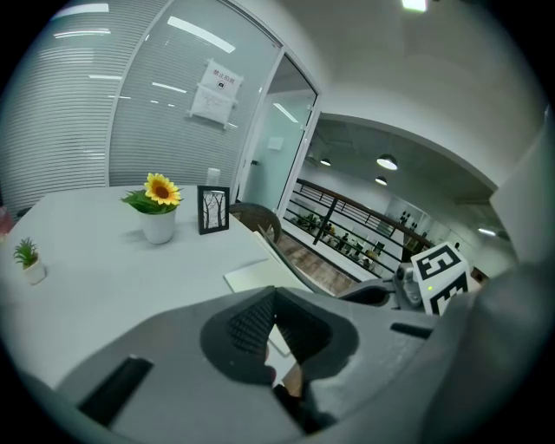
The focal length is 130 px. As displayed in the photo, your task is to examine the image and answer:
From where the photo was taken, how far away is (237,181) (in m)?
1.30

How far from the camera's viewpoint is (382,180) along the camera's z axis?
4.11m

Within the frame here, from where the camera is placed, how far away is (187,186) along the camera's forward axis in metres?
0.73

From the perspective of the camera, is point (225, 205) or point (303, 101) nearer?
point (225, 205)

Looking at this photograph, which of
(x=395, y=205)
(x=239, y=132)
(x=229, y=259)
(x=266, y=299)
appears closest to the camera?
(x=266, y=299)

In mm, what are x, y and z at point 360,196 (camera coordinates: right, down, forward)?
(3613, -1084, 4998)

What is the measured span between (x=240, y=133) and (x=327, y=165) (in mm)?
5395

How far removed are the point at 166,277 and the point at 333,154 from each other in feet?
20.56

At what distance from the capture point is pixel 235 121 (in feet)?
3.15

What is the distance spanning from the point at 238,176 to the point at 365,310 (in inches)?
54.93

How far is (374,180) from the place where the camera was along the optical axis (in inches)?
170.39

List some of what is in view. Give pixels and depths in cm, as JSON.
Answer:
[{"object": "page", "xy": [257, 276], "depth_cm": 30.9}]

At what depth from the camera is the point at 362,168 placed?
444.8 cm

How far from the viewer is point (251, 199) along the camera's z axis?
247.8 centimetres

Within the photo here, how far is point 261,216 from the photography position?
3.606 feet

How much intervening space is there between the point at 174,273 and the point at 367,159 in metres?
5.81

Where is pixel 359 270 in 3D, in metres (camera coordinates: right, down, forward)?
(1.287, 0.752, 1.753)

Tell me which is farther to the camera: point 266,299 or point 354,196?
point 354,196
